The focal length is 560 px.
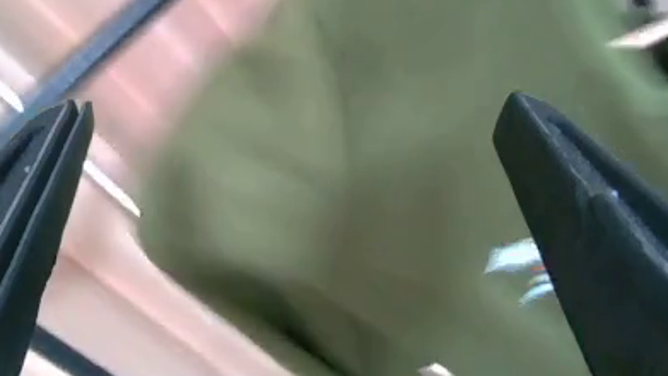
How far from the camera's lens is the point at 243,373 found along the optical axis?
91.9 centimetres

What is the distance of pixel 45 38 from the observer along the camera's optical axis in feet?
1.82

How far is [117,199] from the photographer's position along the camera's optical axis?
0.67 metres

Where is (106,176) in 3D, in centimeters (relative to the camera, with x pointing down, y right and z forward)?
(-1.3, -28.0, 65.2)

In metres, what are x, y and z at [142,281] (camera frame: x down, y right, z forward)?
(0.127, -0.261, 0.737)

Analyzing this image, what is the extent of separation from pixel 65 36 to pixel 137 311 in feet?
1.28

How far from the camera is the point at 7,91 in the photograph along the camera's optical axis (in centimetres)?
54.5

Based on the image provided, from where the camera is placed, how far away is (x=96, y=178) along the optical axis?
650 mm

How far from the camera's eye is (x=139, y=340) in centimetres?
78.5

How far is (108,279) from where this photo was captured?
70.4cm

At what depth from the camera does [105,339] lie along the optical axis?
2.477 ft

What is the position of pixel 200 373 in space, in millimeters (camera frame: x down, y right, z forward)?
(291, -212, 875)

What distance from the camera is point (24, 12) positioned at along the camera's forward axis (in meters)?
0.53
